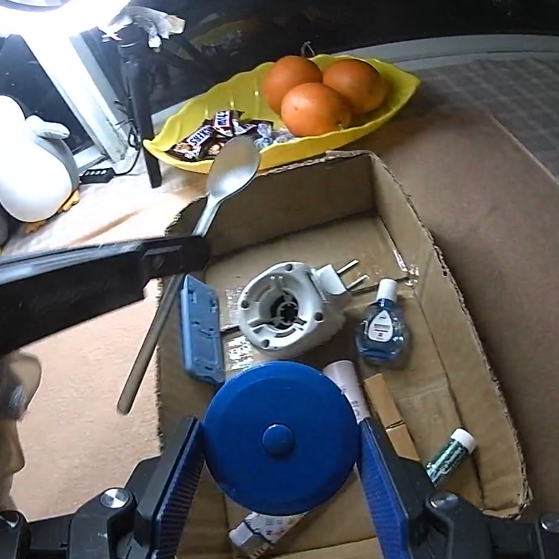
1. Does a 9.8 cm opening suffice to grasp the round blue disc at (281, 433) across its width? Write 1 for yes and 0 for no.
1
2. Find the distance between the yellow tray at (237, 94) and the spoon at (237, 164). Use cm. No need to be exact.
30
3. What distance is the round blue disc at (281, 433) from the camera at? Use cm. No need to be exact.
11
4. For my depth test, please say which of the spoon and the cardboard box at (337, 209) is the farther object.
cardboard box
